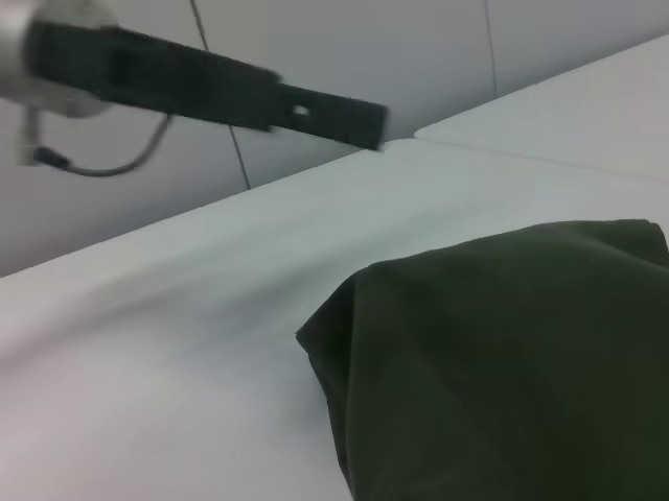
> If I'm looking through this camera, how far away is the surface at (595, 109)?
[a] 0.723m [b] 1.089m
a
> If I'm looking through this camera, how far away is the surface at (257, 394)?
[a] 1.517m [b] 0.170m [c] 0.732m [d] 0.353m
d
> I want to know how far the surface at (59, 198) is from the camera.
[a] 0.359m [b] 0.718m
b
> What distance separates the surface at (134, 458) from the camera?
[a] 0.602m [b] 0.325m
b
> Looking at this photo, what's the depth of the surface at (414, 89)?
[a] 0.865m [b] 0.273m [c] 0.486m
a
